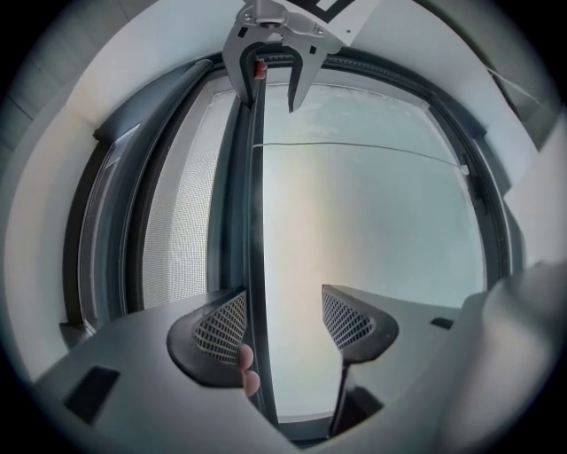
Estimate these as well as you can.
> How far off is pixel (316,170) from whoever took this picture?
7.8 in
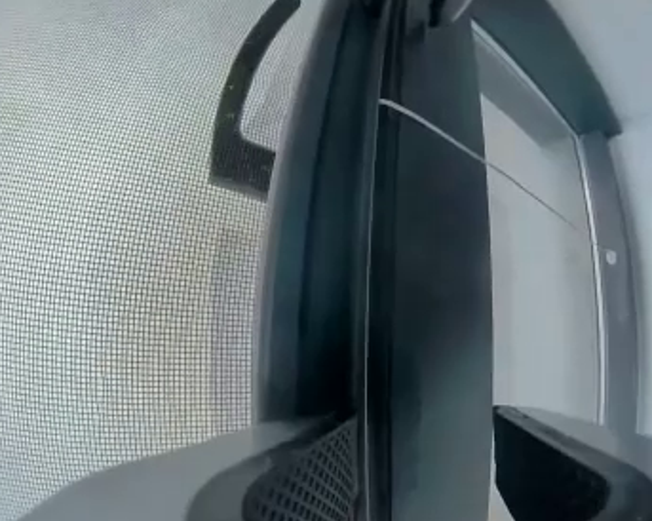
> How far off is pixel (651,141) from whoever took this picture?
15.9 in
